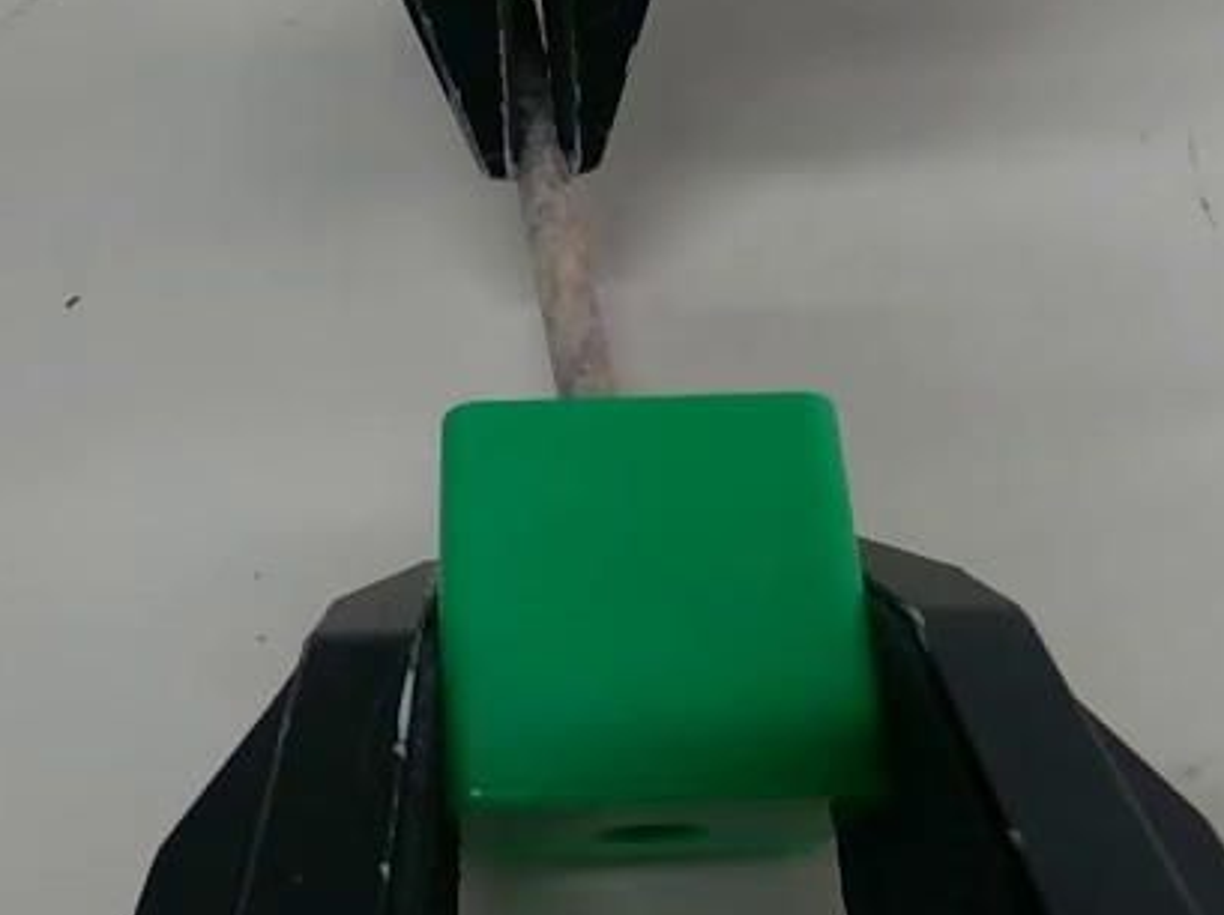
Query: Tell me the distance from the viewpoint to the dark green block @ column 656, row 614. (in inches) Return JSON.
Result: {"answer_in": 3.0}
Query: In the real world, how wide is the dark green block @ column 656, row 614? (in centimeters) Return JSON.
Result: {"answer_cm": 2.7}
